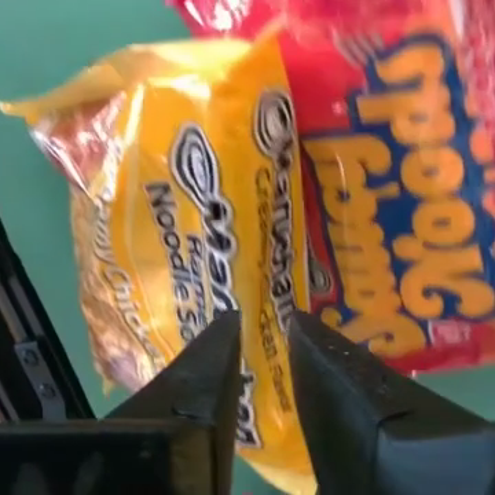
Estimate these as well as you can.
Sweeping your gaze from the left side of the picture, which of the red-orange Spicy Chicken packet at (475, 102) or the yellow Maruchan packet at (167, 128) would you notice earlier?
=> The yellow Maruchan packet.
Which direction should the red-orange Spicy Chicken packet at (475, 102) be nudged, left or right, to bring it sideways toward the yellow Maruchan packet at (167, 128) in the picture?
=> Left.
